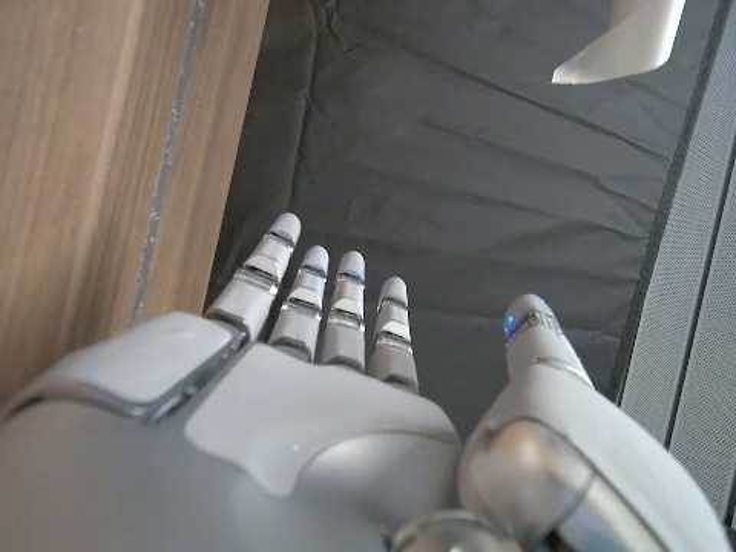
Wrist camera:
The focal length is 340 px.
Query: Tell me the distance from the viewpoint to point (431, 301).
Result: 61.6 cm.
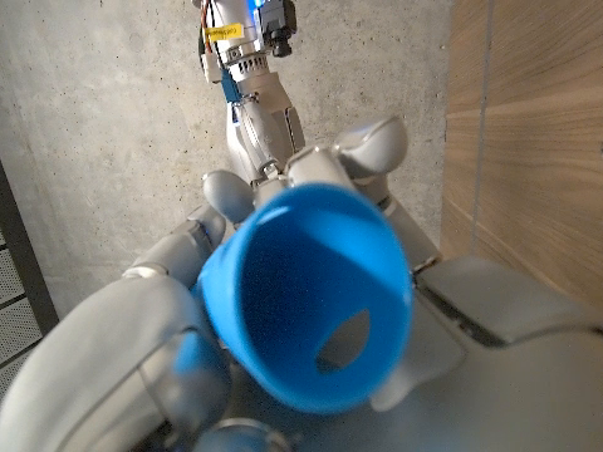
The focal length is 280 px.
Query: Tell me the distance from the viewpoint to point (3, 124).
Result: 96.2 cm.
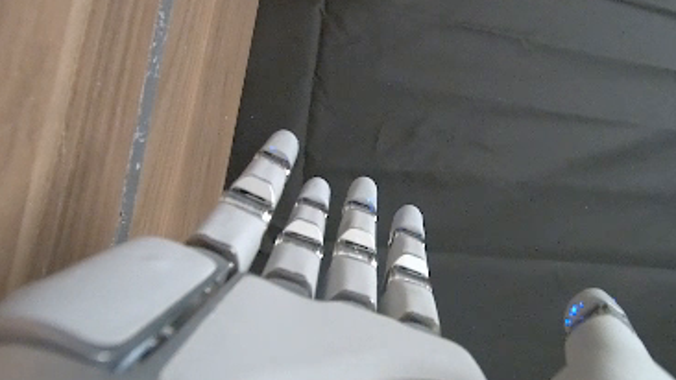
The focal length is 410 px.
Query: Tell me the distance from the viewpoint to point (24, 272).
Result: 18.1 cm.
